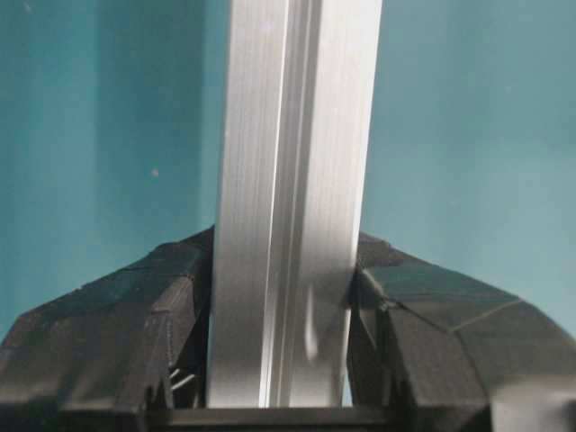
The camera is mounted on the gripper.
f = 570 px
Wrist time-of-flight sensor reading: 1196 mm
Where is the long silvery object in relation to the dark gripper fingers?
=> The long silvery object is between the two dark gripper fingers.
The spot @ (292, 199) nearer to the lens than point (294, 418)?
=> No
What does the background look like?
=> The background is a plain blue-green surface with a few small specks.
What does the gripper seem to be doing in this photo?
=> Gripping a silvery metal object
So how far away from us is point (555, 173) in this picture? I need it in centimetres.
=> 28.8 centimetres
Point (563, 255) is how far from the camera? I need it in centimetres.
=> 29.4 centimetres
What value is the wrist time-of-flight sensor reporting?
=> The wrist time-of-flight sensor is reporting 1196 mm.
